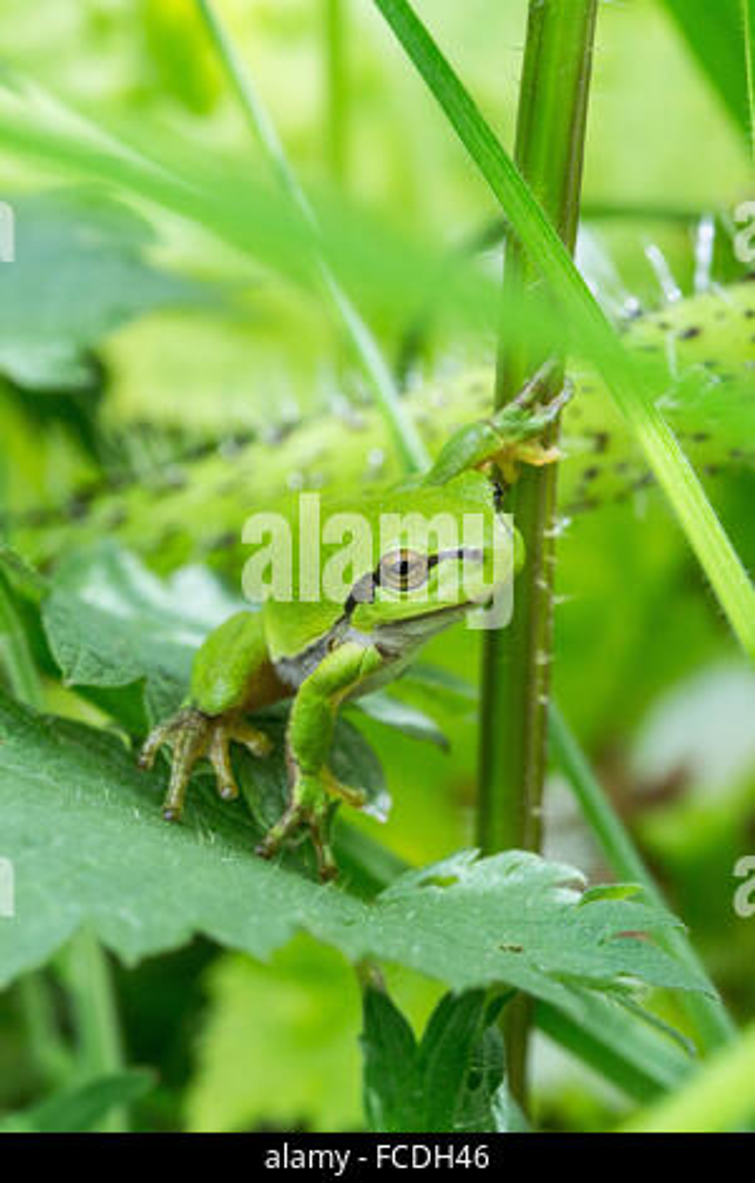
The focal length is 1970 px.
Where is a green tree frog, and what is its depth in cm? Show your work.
Location: (353, 620)
Edge pixels: (177, 816), (554, 398)
Size in pixels = sqrt((554 - 177)**2 + (816 - 398)**2) = 563 px
True size ~ 4.0 cm
Distance from the camera = focal length * true size / size in pixels = 1970 * 4.0 / 563 = 14.0 cm
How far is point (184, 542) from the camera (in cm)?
20.9
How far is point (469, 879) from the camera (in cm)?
12.6
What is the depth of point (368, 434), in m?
0.198
